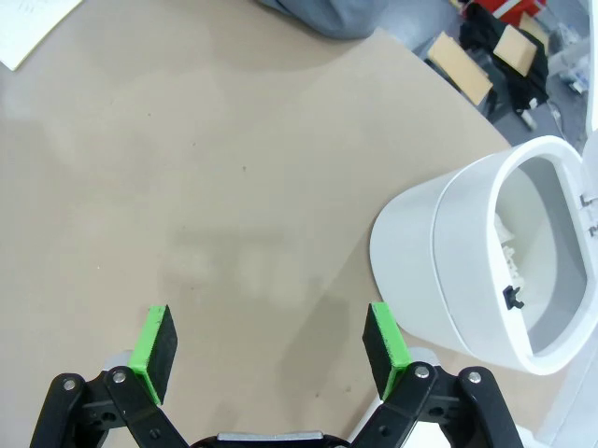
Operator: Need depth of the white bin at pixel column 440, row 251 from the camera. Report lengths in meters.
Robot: 0.177 meters
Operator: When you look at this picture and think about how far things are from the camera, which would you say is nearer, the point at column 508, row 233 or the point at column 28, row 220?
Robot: the point at column 28, row 220
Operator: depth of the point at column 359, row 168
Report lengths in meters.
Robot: 0.271 meters
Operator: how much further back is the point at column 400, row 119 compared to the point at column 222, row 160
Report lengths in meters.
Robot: 0.038 meters
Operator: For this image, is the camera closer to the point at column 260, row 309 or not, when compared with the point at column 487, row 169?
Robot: no
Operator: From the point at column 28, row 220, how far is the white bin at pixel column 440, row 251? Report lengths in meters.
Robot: 0.295 meters
